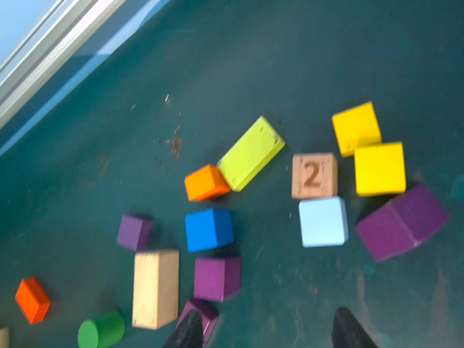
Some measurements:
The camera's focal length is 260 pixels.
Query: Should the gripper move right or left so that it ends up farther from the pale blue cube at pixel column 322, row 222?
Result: Left.
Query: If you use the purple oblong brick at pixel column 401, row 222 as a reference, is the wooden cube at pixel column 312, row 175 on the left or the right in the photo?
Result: Left.
